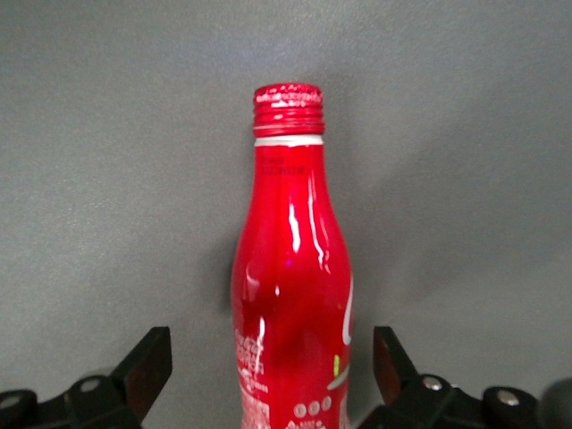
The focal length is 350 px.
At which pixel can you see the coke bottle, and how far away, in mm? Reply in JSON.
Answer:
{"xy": [291, 268], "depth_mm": 128}

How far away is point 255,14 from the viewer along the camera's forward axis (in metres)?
0.152

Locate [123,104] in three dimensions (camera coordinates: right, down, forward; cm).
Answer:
(-7.6, -5.1, 15.6)

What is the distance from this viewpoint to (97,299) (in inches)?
6.82

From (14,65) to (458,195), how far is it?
21.5cm

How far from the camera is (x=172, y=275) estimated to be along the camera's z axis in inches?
6.81

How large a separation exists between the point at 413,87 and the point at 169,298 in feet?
0.521

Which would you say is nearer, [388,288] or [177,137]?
[177,137]

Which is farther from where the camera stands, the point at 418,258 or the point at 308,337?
the point at 418,258

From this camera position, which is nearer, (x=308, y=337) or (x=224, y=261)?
(x=308, y=337)

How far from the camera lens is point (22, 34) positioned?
14.8 cm

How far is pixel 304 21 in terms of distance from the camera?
154 mm

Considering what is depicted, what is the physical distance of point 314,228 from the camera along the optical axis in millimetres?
132

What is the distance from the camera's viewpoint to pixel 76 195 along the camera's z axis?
6.40 inches

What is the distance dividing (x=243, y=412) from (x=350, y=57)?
168mm

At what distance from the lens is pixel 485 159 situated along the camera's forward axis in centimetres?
17.1

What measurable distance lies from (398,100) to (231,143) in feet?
0.268

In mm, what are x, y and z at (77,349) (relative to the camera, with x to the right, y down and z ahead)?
(-111, 70, 178)
